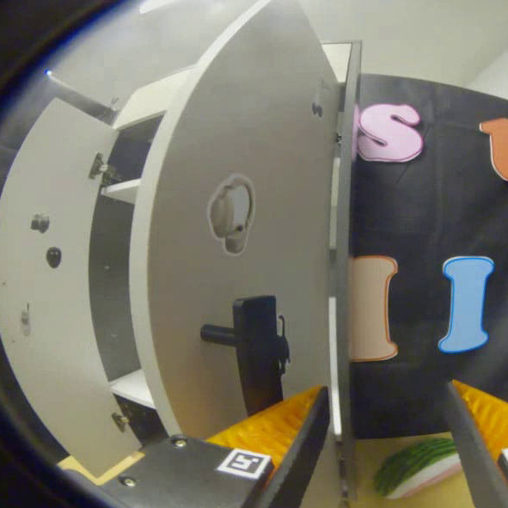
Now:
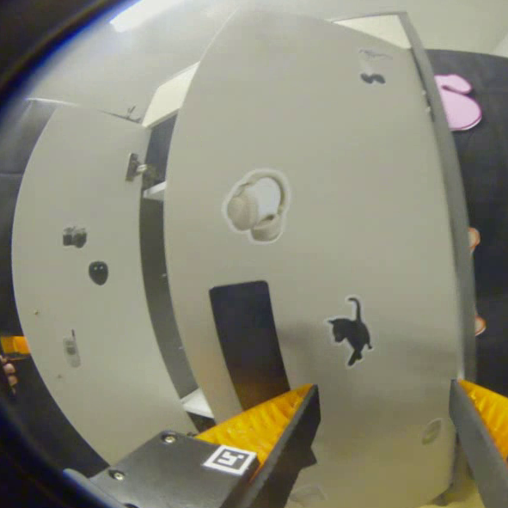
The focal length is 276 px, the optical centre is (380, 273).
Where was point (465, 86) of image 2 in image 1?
[414, 117]
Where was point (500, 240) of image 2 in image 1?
[419, 271]
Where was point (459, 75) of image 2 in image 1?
[411, 106]
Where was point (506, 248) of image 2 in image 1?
[424, 280]
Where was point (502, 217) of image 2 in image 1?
[423, 250]
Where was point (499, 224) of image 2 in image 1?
[420, 257]
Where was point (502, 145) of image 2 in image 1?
[437, 179]
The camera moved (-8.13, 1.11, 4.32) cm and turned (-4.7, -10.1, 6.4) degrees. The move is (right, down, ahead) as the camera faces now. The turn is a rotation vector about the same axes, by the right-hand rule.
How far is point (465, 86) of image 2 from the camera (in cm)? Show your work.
Same point in image 1: (414, 117)
Lens distortion: too large to triangulate
Depth ≈ 59.2 cm
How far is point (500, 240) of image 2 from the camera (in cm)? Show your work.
Same point in image 1: (419, 271)
Lens distortion: too large to triangulate
Depth ≈ 63.9 cm
